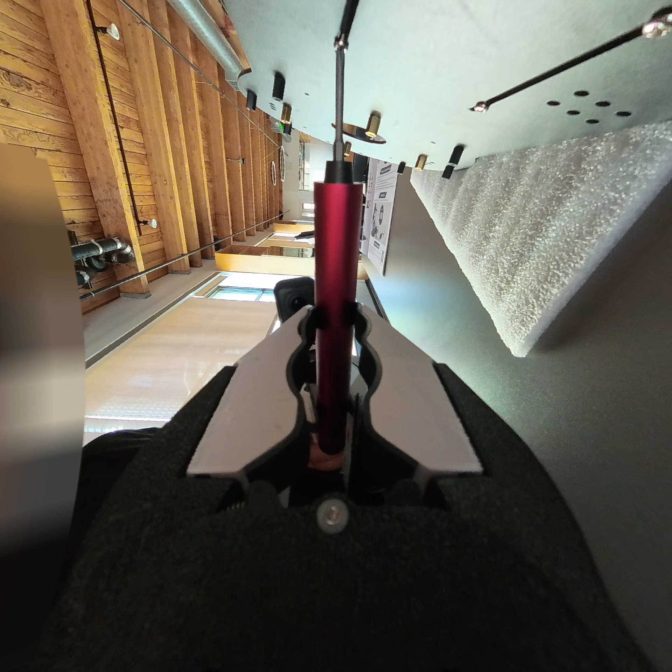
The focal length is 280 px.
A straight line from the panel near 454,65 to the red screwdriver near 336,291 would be 8.4 centimeters long.
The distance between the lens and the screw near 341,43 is 9.0 centimeters.
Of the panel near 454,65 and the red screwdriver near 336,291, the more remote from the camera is the red screwdriver.
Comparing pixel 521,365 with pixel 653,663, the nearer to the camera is pixel 653,663.
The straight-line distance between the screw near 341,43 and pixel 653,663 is 20.7 centimeters.
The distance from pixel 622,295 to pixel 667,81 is 5.8 centimeters.
